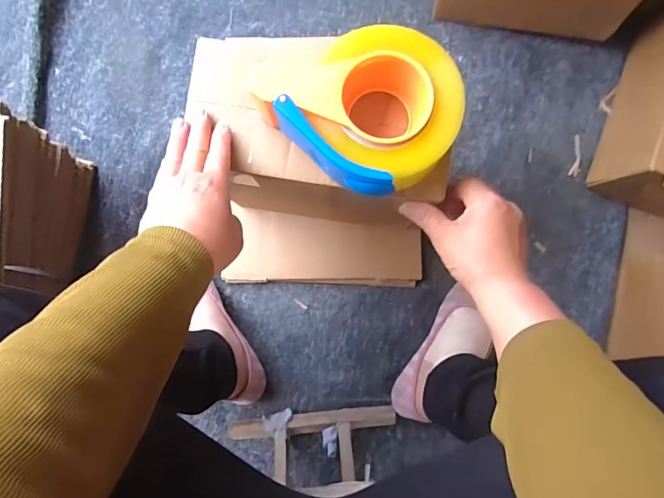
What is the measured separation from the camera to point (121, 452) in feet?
0.846

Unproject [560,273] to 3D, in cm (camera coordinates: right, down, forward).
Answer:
(35.5, 3.8, 63.9)

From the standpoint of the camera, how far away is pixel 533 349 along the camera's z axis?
0.954 feet

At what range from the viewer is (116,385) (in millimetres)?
244

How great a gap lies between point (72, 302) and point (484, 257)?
31.0 cm

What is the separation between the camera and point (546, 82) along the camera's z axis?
66.0cm

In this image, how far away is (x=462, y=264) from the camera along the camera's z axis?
36.7cm

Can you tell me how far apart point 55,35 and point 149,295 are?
0.652 meters

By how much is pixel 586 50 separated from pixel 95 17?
0.811 meters

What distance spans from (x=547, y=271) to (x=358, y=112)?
423mm

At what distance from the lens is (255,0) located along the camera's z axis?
674mm

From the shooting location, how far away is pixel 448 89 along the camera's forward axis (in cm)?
34.7

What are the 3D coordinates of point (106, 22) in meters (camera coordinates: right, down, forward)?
(-0.380, -0.382, 0.693)

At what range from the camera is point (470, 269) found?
360 mm

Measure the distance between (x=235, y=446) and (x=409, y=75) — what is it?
58.5 cm

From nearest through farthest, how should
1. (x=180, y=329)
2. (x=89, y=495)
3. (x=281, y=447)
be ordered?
(x=89, y=495)
(x=180, y=329)
(x=281, y=447)

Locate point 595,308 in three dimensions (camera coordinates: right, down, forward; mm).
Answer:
(399, 91, 624)

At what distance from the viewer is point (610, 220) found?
25.08 inches

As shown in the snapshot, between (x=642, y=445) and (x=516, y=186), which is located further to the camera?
(x=516, y=186)

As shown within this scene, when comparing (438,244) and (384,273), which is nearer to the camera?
(438,244)

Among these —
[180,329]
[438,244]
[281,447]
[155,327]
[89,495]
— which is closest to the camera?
[89,495]

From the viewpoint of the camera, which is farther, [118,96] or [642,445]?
[118,96]

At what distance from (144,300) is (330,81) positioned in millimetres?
226
